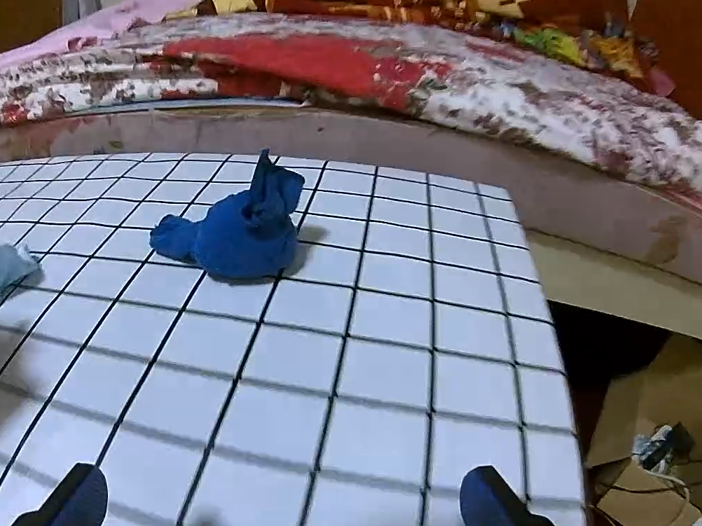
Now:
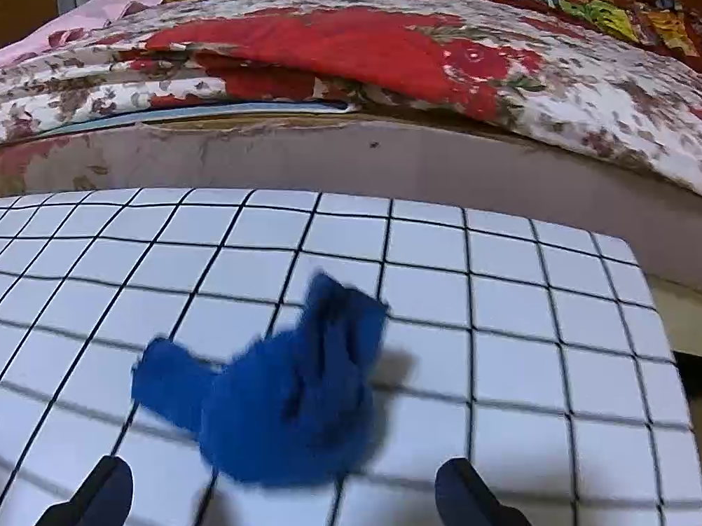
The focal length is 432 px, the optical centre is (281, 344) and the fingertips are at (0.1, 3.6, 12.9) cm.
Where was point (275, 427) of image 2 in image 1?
[240, 227]
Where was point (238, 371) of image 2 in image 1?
[220, 208]
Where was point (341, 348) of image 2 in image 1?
[275, 189]
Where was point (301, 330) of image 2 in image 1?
[254, 182]
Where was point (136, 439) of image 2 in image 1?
[150, 269]
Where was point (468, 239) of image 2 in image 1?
[375, 181]
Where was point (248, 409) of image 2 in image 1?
[224, 218]
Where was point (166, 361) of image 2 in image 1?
[173, 223]
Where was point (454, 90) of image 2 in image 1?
[376, 89]
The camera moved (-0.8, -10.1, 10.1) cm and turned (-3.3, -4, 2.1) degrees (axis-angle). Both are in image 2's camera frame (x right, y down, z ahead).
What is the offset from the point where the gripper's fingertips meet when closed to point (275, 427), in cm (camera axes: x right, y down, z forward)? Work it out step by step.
Same point in image 1: (240, 227)
Lens distortion: small
Corrected for the turn = (240, 227) rotated by (3.3, 4, -2.1) degrees = (265, 202)
Shift in y = 202 − 427 = -225 px
Pixels from centre = 202 − 344 = -142 px
Depth = (focal length × move down − pixels from centre × move ahead) ÷ shift = (432 × (-10.1) − (-142) × 10.1) ÷ (-225) = (-4363.2 − (-1434.2)) ÷ (-225) = -2929 ÷ (-225) = 13.0 cm
Right of the camera = (x − centre x) × depth ÷ focal length = (275 − 281) × 13.0 ÷ 432 = -0.2 cm
Down from the camera = (y − centre y) × depth ÷ focal length = (427 − 344) × 13.0 ÷ 432 = 2.5 cm
From the fingertips = (right, down, depth) − fingertips = (-0.2, 2.5, 13.0) − (0.1, 3.6, 12.9) = (-0.3, -1.1, 0.1) cm
Between the fingers? maybe
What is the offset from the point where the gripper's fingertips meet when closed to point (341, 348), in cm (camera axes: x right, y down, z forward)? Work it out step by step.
Same point in image 1: (275, 189)
Lens distortion: too large to triangulate
Estimated depth ≈ 12.2 cm
Right of the camera = (x − centre x) × depth ÷ focal length = (341 − 281) × 12.2 ÷ 432 = 1.7 cm
Down from the camera = (y − centre y) × depth ÷ focal length = (348 − 344) × 12.2 ÷ 432 = 0.1 cm
From the fingertips = (right, down, depth) − fingertips = (1.7, 0.1, 12.2) − (0.1, 3.6, 12.9) = (1.6, -3.5, -0.7) cm
Between the fingers? no
